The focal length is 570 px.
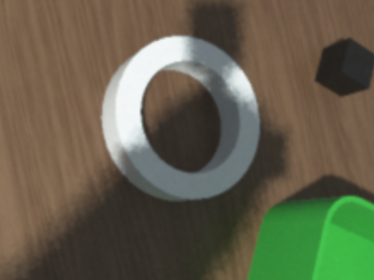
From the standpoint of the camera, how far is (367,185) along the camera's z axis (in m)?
0.485

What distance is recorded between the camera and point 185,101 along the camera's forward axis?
40.9 centimetres

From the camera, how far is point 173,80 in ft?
1.334

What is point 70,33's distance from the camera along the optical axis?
37.5 centimetres

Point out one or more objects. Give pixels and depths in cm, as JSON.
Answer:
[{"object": "block", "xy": [345, 67], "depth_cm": 44.8}]

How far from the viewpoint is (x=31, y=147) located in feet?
1.151
